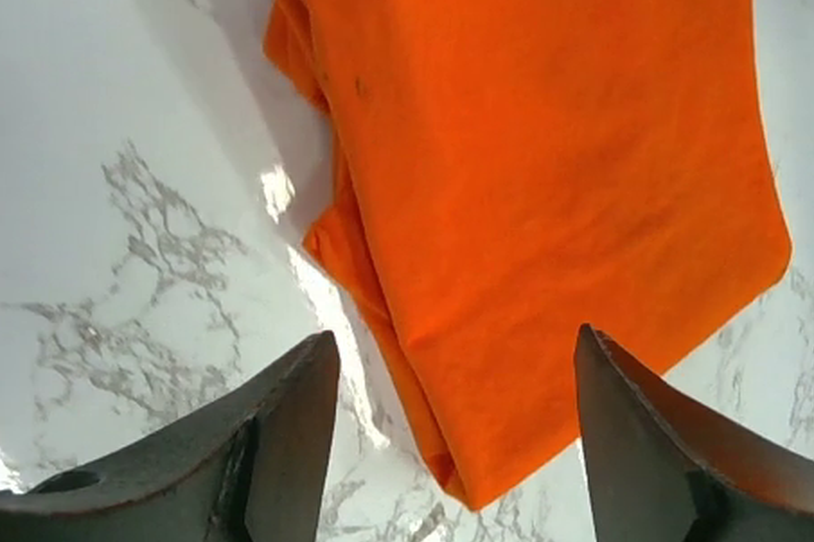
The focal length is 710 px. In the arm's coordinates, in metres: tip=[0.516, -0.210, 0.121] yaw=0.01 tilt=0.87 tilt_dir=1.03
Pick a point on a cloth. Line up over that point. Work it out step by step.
Cloth: pixel (525, 51)
Spot straight below the gripper: (291, 271)
Offset right in the picture: about 0.071 m
Offset up in the picture: about 0.072 m
Picture right, in the arm's axes = (cos(yaw), sin(yaw)) = (cos(0.01), sin(0.01)) = (1.000, 0.010)
Picture up, in the arm's axes = (-sin(yaw), cos(yaw)) = (-0.010, 1.000)
Move = offset right * picture right + offset up * picture up = 0.071 * (1.000, 0.010) + 0.072 * (-0.010, 1.000) = (0.070, 0.073) m
Target = tip + move = (0.516, -0.210) + (0.070, 0.073) = (0.586, -0.137) m
Distance to move = sqrt(0.070^2 + 0.073^2) = 0.101 m
Lined up before the move (within 0.02 m)? 0.101 >= 0.02, so no
